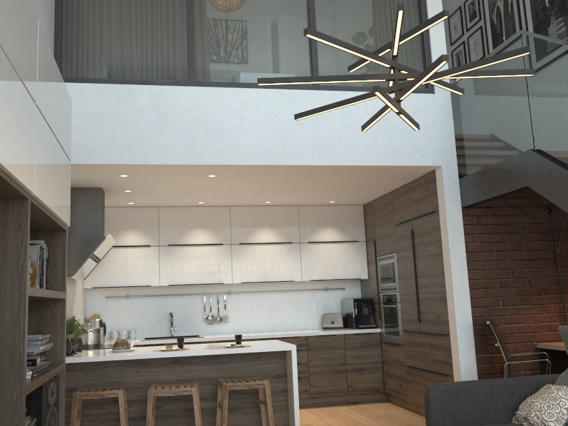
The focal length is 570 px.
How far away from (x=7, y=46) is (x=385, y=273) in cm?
629

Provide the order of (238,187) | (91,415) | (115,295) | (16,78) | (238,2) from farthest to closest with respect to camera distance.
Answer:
(115,295) > (238,187) > (238,2) > (91,415) > (16,78)

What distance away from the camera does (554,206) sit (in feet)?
18.2

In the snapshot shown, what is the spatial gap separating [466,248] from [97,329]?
3601mm

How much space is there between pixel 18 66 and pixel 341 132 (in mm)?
3446

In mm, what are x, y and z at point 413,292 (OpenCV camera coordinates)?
(1342, 825, 5972)

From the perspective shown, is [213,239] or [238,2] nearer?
[238,2]

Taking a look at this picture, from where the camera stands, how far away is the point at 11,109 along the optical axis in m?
1.99

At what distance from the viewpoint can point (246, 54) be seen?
5.17m

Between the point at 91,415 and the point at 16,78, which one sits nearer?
the point at 16,78

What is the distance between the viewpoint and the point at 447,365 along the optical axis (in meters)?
5.29

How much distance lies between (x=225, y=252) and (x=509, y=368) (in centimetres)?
345

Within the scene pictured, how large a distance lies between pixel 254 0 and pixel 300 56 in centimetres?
67

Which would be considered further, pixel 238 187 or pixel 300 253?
pixel 300 253

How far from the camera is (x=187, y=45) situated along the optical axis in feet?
16.6

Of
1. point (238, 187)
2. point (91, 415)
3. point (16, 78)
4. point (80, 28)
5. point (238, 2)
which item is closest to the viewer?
point (16, 78)

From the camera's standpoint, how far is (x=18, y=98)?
6.83 feet

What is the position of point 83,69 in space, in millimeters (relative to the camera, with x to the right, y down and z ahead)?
(-1710, -1223, 4824)

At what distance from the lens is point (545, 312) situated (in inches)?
210

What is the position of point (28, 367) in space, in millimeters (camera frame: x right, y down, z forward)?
(-1144, 690, 2522)

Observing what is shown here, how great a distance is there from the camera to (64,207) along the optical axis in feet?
10.2

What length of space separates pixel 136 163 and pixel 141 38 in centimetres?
114

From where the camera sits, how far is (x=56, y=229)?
10.5ft
